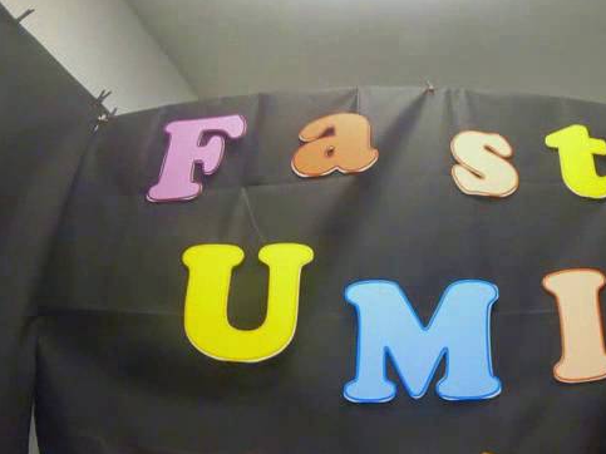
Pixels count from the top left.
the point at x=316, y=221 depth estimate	1.069 m
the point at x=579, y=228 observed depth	0.896 m
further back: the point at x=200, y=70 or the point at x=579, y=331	the point at x=200, y=70
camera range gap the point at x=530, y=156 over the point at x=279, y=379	0.145 m
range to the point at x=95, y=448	0.863 m
